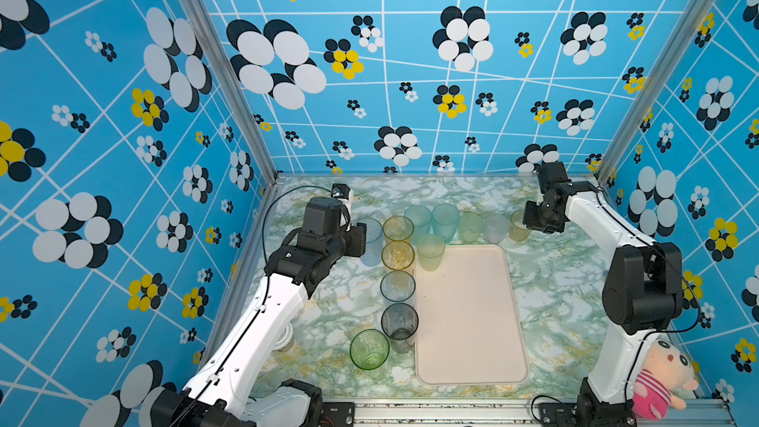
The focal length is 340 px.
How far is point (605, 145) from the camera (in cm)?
117.2
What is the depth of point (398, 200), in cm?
115.7
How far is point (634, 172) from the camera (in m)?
1.07
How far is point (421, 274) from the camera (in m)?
0.98
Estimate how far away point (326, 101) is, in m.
1.05
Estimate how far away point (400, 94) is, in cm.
103.3
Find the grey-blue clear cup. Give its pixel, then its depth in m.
(401, 286), 0.852 m
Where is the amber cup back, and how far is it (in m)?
(404, 228), 0.974 m
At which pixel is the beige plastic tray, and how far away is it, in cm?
(472, 331), 87.4 cm
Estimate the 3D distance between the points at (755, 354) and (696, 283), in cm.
18.4
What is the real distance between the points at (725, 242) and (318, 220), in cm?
88.5
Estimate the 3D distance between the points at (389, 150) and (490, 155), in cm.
35.4
